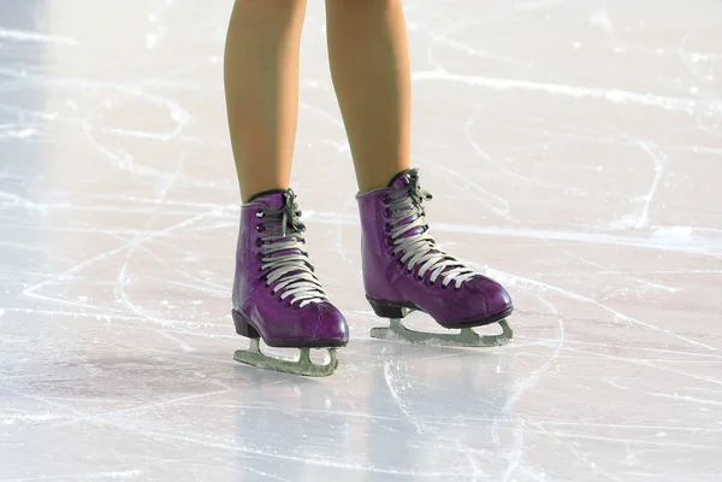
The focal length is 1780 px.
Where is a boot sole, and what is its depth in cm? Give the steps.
Pixel: (410, 307)
Endpoints: (371, 306), (504, 318)
Span in pixels = sqrt((504 - 371)**2 + (318 - 306)**2) = 134 px
Actual span ~ 22.8 cm
Distance = focal length * actual span / span in pixels = 1780 * 22.8 / 134 = 302.9 cm
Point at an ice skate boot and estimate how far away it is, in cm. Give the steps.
Pixel: (280, 291)
Endpoints: (259, 194), (305, 375)
Span in pixels = sqrt((305 - 259)**2 + (375 - 194)**2) = 187 px
Actual span ~ 29.7 cm
Distance = focal length * actual span / span in pixels = 1780 * 29.7 / 187 = 282.7 cm
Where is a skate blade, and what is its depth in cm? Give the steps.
Pixel: (443, 338)
Endpoints: (371, 333), (510, 339)
Span in pixels = sqrt((510 - 371)**2 + (339 - 333)**2) = 139 px
Actual span ~ 23.5 cm
Distance = focal length * actual span / span in pixels = 1780 * 23.5 / 139 = 300.9 cm
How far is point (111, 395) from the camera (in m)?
2.624
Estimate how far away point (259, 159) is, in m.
2.855
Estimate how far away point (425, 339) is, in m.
2.994
